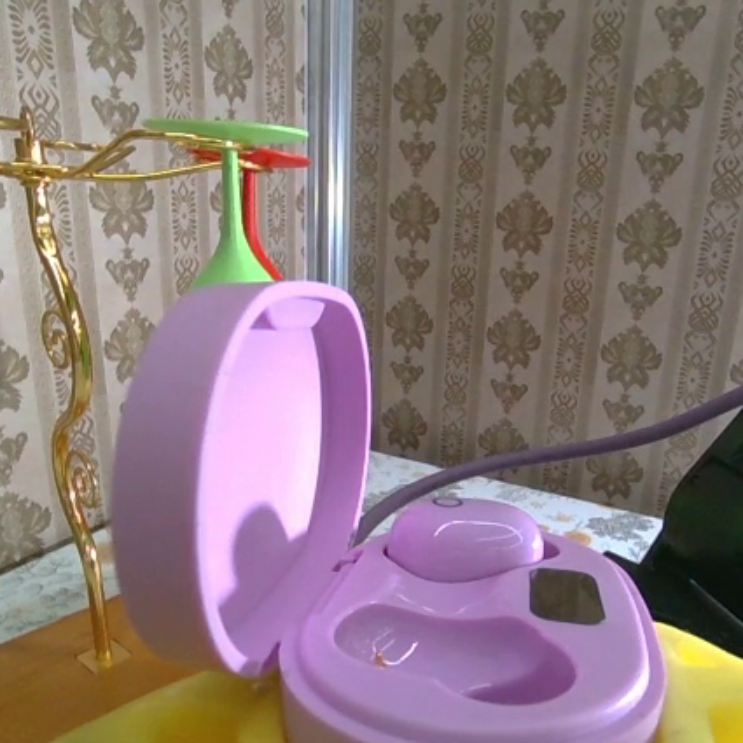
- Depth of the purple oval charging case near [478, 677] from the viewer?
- approx. 6.9 cm
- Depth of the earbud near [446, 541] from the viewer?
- approx. 8.8 cm
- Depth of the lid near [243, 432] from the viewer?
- approx. 7.9 cm
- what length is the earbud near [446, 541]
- approx. 2.0 cm
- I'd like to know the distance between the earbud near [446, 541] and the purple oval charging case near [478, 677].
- approx. 2.2 cm
